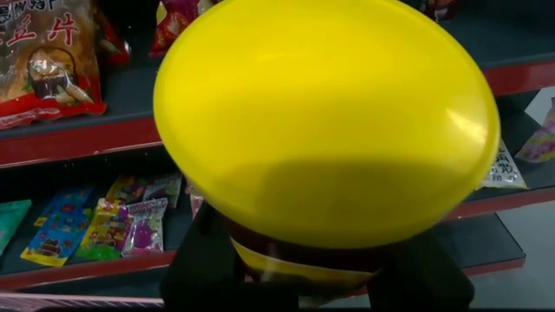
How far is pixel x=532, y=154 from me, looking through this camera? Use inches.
30.6 inches
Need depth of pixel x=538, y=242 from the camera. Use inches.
46.5 inches
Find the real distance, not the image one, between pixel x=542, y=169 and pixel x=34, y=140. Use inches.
44.7 inches
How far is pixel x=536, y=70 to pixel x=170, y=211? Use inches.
31.0 inches
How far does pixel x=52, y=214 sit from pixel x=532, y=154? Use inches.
52.3 inches
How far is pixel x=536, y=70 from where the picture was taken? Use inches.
15.7 inches
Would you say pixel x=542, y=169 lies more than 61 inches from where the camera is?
Nope
